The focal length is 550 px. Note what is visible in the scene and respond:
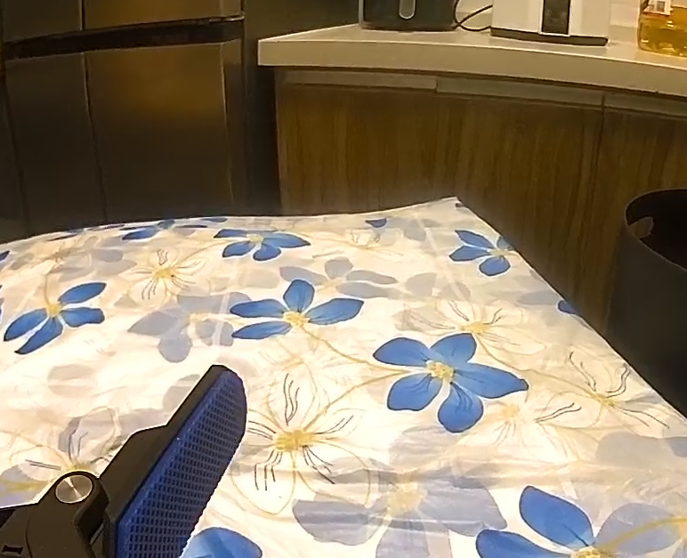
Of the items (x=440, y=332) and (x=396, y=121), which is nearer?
(x=440, y=332)

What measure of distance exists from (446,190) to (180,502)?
0.957 m

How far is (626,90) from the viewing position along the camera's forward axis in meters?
0.799

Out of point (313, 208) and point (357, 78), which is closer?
point (357, 78)

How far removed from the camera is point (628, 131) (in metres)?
0.828

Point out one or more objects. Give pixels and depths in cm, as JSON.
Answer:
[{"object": "floral tablecloth", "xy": [317, 351], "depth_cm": 38.2}]

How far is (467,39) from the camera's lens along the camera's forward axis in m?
0.960

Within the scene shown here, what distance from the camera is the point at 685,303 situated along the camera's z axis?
1.065 ft

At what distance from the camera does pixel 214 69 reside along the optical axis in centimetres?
90.8

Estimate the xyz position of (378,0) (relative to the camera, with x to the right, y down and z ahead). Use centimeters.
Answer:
(5.7, -62.7, 113.6)

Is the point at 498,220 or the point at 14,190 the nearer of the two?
the point at 498,220

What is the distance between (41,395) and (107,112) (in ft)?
2.790

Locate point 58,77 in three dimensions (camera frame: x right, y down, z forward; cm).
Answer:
(-65.5, -40.8, 104.4)

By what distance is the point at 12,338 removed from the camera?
1.295 ft

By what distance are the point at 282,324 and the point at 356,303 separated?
0.064 metres

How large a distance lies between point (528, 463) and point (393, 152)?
79.4 cm

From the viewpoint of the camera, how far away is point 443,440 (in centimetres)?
30.8

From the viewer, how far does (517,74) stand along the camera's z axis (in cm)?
84.4
